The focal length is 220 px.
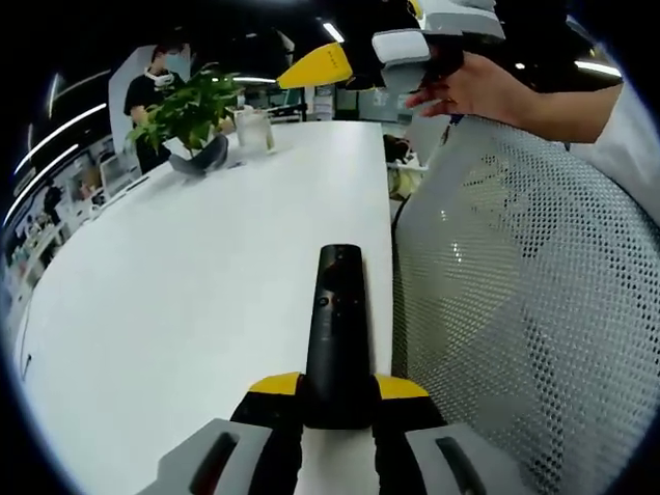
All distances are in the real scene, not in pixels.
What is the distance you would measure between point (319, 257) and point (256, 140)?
0.46 m

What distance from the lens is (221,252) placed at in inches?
8.81

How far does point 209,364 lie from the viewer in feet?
0.40

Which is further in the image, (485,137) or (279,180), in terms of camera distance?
(279,180)

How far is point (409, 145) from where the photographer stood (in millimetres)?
1144

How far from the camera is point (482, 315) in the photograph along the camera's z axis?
104 mm

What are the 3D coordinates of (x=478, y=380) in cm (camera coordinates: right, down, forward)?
(8.3, 7.3, 8.5)

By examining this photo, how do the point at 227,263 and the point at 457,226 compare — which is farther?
the point at 227,263

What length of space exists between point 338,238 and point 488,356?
18.0cm

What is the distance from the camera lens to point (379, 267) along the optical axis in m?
0.20

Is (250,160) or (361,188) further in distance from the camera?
(250,160)

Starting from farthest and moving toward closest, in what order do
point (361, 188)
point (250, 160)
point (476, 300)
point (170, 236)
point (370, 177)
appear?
point (250, 160)
point (370, 177)
point (361, 188)
point (170, 236)
point (476, 300)

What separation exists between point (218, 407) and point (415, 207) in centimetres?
25.0

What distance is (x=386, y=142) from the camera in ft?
3.63

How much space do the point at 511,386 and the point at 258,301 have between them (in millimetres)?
185

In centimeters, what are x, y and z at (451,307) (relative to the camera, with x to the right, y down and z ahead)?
(8.4, 4.0, 13.0)

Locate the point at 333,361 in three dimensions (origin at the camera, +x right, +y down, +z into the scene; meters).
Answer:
(0.001, 0.060, 0.105)

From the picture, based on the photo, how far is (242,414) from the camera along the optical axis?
59mm

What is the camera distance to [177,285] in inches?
7.28

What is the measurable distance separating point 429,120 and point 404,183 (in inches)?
17.47

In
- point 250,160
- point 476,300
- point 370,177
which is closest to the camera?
point 476,300

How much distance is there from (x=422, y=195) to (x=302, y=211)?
151 millimetres

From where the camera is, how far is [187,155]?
499 mm
